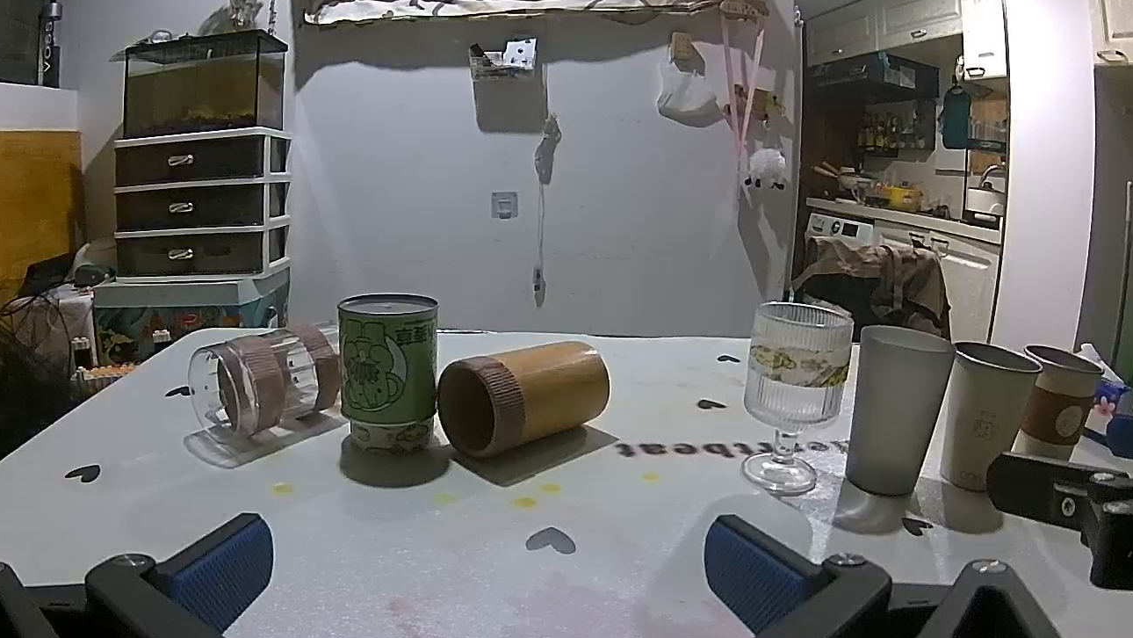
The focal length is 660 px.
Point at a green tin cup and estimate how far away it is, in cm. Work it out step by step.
Position in the image: (385, 330)
Edge pixels: (342, 373), (436, 373)
Size in pixels = 436 - 342 = 94 px
True size ≈ 6.7 cm
Distance = focal length · true size / size in pixels = 660 · 6.7 / 94 = 47.0 cm
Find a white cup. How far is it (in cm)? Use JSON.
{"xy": [990, 386], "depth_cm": 37.7}
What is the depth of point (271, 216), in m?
1.210
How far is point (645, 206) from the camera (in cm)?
135.6
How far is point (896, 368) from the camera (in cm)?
38.6
